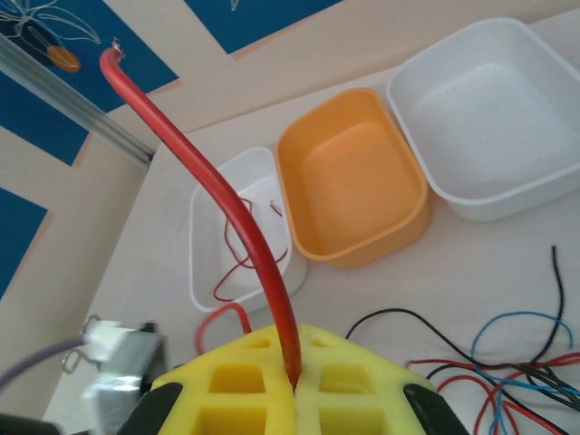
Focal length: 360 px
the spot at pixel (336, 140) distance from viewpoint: 550 mm
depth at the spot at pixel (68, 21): 611 mm
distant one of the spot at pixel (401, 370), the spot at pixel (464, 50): the spot at pixel (464, 50)
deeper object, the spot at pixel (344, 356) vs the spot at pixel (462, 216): the spot at pixel (462, 216)
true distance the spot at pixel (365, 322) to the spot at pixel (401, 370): 349 mm
